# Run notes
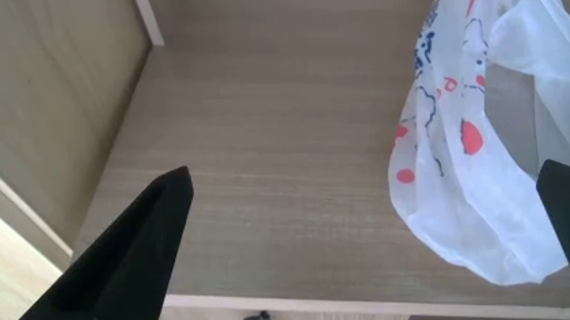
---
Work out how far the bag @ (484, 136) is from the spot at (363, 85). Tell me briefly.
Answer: 0.218 m
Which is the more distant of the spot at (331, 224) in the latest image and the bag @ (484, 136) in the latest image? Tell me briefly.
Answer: The spot at (331, 224) in the latest image, by depth.
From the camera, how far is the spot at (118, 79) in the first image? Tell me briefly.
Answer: Around 0.504 m.
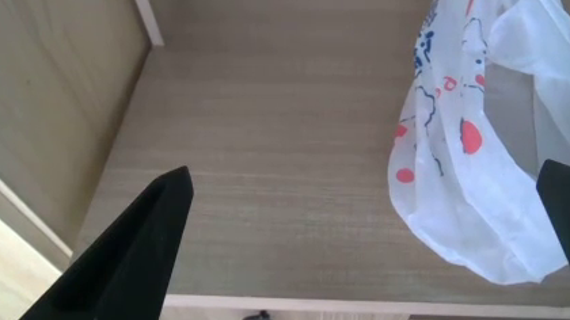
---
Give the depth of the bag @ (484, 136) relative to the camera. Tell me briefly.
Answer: 0.308 m, roughly.
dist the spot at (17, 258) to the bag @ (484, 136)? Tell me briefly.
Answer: Approximately 0.412 m.
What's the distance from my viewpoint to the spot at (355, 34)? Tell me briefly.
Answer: Maybe 0.564 m.
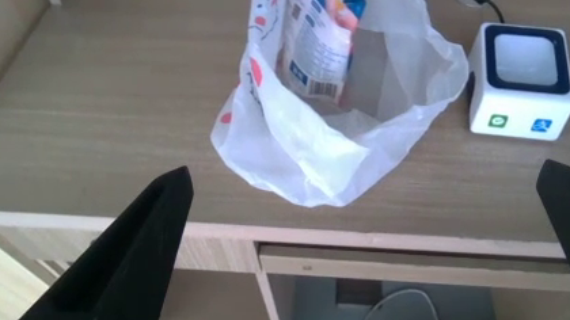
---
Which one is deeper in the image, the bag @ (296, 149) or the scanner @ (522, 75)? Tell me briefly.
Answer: The more distant is the scanner.
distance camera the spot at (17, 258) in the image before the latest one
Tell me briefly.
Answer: 0.421 m or so.
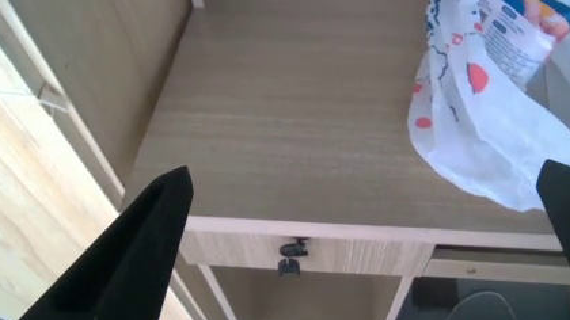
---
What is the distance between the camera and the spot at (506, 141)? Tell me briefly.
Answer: Depth: 0.370 m.
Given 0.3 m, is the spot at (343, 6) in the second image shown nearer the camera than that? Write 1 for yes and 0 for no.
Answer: 0
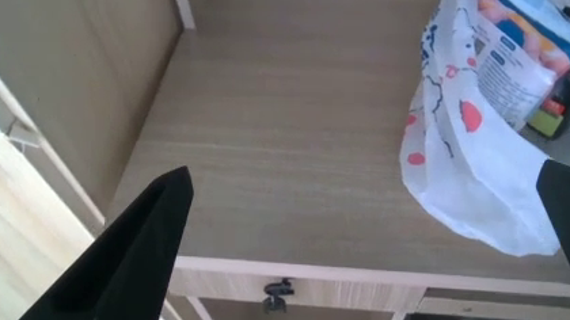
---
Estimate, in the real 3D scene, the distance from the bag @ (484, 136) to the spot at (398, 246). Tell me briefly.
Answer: It's about 0.116 m.
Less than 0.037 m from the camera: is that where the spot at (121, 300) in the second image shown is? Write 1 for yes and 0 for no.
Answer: 0
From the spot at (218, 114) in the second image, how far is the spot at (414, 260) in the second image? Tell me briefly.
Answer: Just about 0.252 m.
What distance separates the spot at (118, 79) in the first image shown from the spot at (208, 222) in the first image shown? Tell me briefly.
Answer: Close to 0.202 m.
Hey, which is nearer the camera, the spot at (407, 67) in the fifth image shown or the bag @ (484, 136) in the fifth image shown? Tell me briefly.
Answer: The bag @ (484, 136) in the fifth image shown is closer.
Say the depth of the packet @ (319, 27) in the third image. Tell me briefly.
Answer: It's about 0.440 m away.
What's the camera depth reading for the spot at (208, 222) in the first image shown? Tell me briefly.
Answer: I'd say 0.407 m.
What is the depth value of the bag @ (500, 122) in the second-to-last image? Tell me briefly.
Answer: Depth: 0.369 m.
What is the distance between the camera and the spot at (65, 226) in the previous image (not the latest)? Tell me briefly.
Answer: Roughly 0.539 m.
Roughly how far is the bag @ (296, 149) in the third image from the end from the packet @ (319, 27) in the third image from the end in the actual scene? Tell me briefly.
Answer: roughly 0.137 m
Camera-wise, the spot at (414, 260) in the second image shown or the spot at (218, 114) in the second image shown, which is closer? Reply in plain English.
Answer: Going with the spot at (414, 260) in the second image shown.
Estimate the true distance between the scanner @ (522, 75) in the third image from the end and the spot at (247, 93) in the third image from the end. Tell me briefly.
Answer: Around 0.266 m.
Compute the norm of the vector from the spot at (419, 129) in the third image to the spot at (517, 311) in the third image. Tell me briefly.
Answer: Roughly 0.661 m in a straight line.
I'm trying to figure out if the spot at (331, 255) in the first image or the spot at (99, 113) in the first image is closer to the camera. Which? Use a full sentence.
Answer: The closer one is the spot at (331, 255) in the first image.
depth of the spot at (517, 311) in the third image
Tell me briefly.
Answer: About 0.854 m from the camera.
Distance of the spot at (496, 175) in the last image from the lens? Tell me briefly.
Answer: It's about 0.349 m away.
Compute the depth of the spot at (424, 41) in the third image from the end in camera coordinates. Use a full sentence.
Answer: The camera is 0.483 m from the spot at (424, 41) in the third image from the end.
